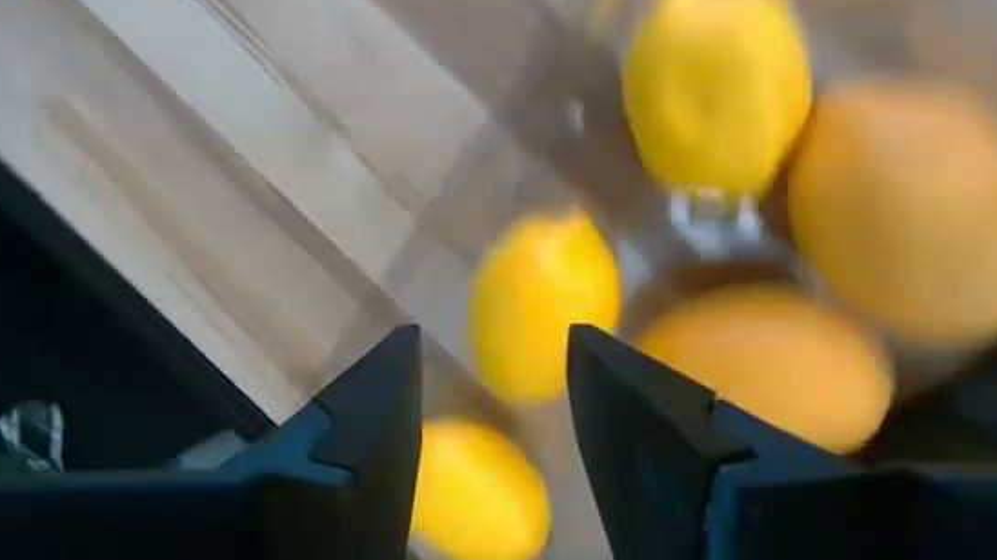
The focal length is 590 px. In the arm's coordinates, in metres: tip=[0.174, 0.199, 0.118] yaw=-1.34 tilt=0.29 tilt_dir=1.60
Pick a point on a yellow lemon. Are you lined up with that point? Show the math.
Yellow lemon: pixel (544, 286)
Going straight down, the gripper lands at: (562, 222)
Offset right in the image: about -0.004 m
Offset up in the image: about -0.020 m
Image right, in the arm's axes = (cos(yaw), sin(yaw)) = (cos(-1.34), sin(-1.34)) = (0.229, -0.973)
Image up, in the arm's axes = (-sin(yaw), cos(yaw)) = (0.973, 0.229)
Move = offset right * image right + offset up * image up = -0.004 * (0.229, -0.973) + (-0.020) * (0.973, 0.229) = (-0.020, -0.001) m
New position = tip + move = (0.174, 0.199) + (-0.020, -0.001) = (0.154, 0.198) m
Distance to move = sqrt((-0.020)^2 + (-0.001)^2) = 0.02002 m
Lined up (within 0.02 m)? 0.02002 >= 0.02, so no
